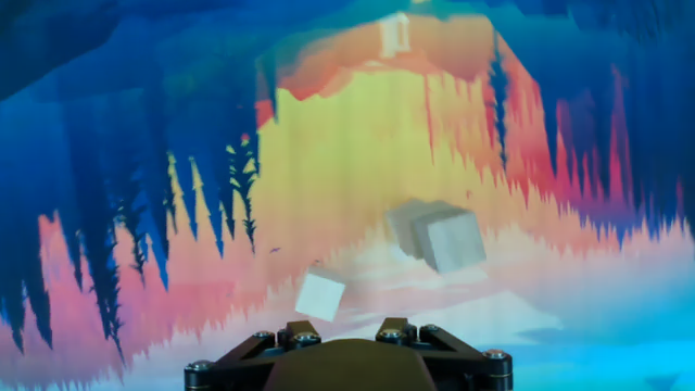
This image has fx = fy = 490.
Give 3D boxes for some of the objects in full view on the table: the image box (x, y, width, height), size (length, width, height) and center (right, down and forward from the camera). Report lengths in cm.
white cube: [295, 266, 50, 55]; [3.2, 3.1, 3.0]; [-2.2, 7.5, 37.8] cm

